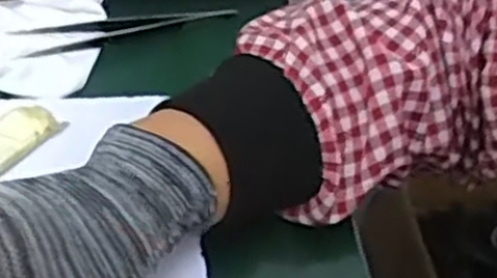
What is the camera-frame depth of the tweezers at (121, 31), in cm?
42.8
